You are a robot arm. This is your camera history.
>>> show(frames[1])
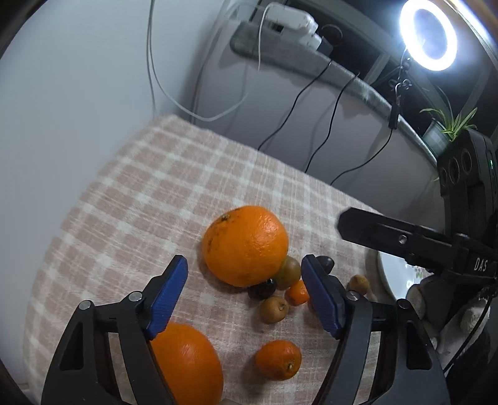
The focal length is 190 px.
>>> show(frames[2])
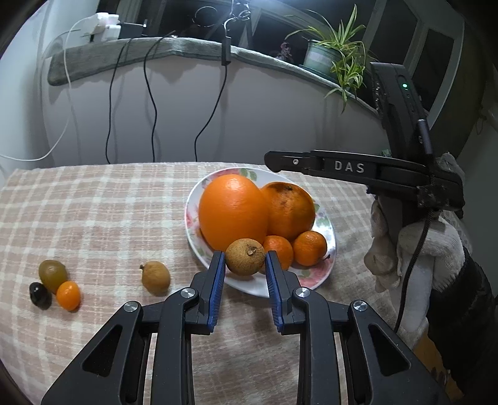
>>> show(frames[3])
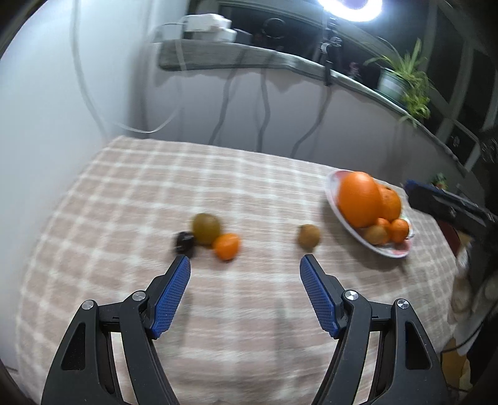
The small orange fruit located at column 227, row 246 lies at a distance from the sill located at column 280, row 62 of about 42 cm.
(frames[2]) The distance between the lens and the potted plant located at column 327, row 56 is 39 cm.
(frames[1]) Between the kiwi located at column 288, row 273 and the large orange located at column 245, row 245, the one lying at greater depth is the kiwi.
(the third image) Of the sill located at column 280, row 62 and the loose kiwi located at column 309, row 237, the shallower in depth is the loose kiwi.
